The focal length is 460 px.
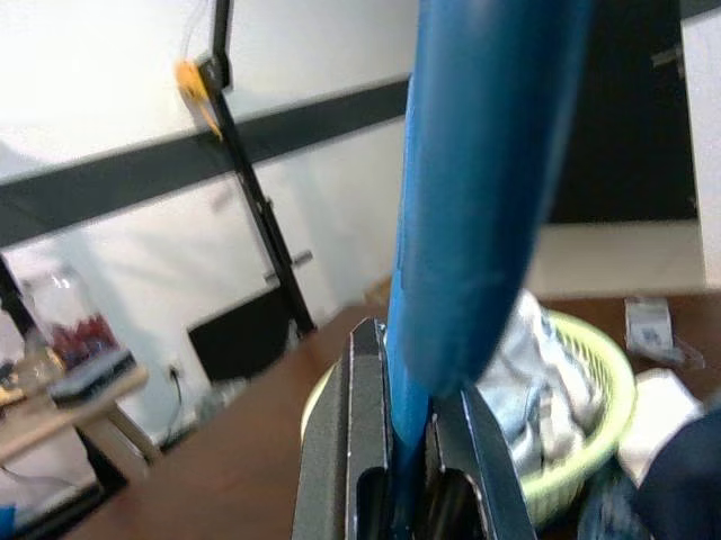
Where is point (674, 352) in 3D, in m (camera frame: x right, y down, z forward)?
(0.348, 0.095, 0.516)

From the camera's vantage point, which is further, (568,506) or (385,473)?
(568,506)

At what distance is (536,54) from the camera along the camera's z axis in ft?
0.138

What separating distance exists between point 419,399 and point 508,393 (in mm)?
408

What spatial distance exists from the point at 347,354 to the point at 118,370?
99.4cm

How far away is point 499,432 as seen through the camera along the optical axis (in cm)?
7.5

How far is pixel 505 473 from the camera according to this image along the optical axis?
0.225ft

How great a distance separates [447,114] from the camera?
47 mm

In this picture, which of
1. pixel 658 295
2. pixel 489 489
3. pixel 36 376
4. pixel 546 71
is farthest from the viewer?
pixel 36 376

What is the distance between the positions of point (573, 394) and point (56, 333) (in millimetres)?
1013

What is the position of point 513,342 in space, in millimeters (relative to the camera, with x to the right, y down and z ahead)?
(152, 76, 474)

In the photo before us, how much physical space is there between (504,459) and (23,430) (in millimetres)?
1068

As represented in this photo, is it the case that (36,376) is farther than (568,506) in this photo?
Yes

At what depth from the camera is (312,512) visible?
6.3 cm

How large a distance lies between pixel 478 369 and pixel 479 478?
17mm

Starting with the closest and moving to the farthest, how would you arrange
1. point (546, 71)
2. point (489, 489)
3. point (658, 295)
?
point (546, 71), point (489, 489), point (658, 295)

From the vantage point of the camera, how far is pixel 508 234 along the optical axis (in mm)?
49

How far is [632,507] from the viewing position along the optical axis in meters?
0.300

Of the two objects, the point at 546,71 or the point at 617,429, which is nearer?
the point at 546,71

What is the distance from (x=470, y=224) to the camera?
49mm

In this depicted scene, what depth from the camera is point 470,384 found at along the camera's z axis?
0.063 m

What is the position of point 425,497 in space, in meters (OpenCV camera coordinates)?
(0.009, 0.036, 0.072)

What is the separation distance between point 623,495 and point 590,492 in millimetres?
27
